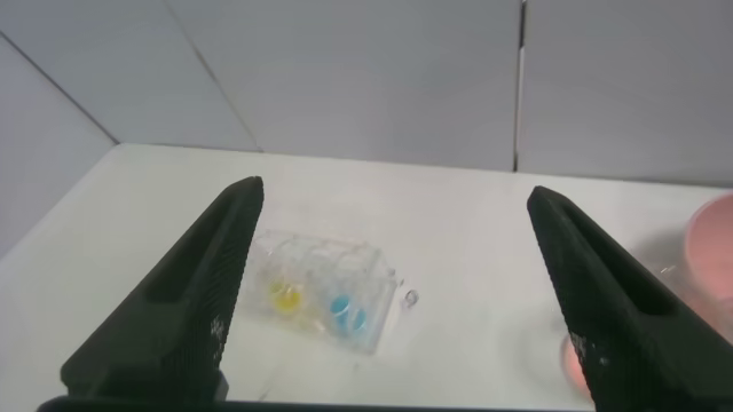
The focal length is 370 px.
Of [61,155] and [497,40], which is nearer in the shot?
[497,40]

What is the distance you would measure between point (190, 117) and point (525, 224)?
537mm

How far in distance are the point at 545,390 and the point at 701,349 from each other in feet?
0.96

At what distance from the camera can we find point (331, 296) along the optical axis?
37.8cm

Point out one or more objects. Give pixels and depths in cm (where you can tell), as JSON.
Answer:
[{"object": "rack", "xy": [356, 266], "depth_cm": 37.2}, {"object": "beaker", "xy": [569, 361]}]

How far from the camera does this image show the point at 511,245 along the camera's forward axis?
40.2cm

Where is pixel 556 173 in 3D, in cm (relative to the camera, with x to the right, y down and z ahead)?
(23.1, -4.4, 44.4)

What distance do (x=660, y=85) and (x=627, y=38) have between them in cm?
5.8

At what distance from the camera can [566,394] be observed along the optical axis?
12.15 inches

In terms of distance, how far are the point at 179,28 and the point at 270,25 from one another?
0.463 feet

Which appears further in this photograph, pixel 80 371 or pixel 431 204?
pixel 431 204

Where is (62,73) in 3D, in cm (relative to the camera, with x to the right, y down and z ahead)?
(-53.2, -24.1, 65.0)

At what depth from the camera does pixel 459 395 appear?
1.081 feet

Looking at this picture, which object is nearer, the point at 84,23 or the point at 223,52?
the point at 223,52

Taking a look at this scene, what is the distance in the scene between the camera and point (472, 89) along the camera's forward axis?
393mm

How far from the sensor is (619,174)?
41.4 centimetres

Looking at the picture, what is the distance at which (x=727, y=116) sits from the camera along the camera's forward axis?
0.33m

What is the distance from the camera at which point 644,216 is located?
14.91 inches
